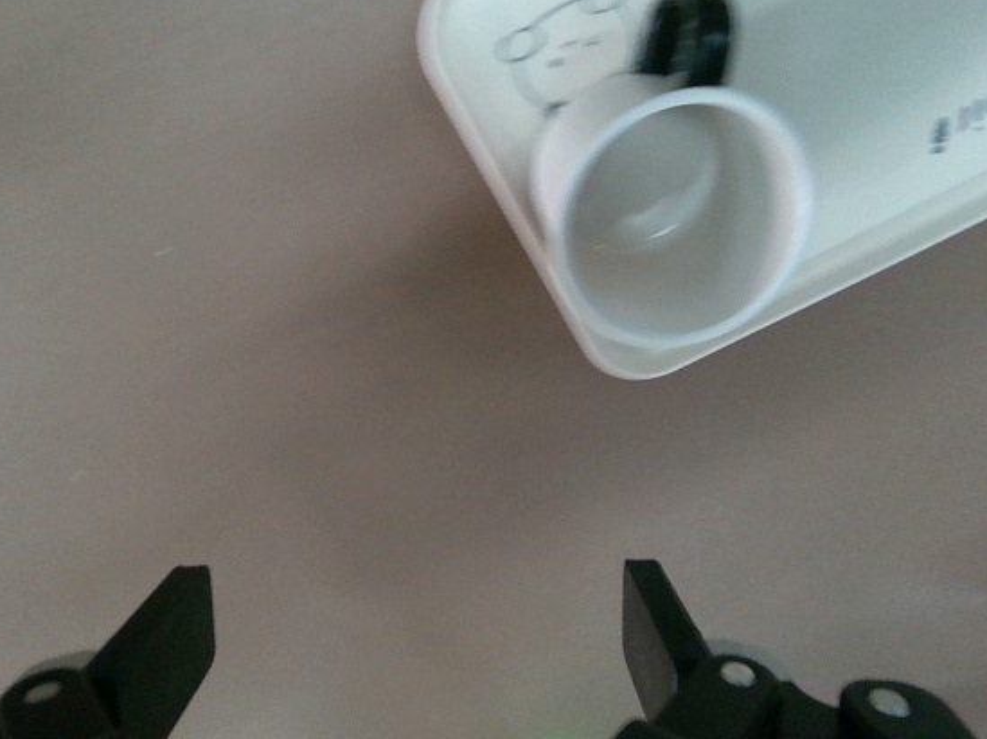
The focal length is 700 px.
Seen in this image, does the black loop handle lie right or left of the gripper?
right

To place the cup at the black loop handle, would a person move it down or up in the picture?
up

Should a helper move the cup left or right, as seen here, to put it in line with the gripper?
left

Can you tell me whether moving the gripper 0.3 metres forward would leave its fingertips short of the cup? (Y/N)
N.

